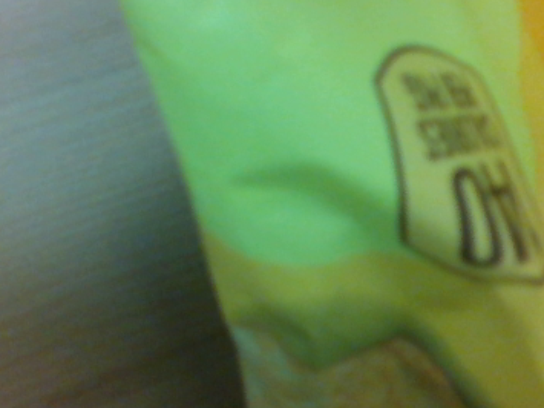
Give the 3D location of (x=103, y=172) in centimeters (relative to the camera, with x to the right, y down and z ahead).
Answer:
(-2.0, -0.4, 11.1)

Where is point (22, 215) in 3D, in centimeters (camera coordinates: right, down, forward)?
(-3.0, 0.1, 11.0)

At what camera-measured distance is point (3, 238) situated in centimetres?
11.0

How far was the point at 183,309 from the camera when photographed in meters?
0.11

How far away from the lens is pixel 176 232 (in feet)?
0.37

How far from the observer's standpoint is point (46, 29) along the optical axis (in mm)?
109

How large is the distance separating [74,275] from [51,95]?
22mm

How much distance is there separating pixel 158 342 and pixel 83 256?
14mm

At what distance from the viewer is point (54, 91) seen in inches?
4.30

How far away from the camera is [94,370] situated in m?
0.11

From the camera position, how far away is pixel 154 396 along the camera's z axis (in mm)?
114

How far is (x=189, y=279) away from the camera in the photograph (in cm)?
11.3

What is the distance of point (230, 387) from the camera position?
0.12m

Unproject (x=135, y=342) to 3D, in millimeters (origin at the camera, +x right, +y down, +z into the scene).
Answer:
(-16, 17, 113)

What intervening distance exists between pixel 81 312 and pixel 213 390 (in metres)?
0.02
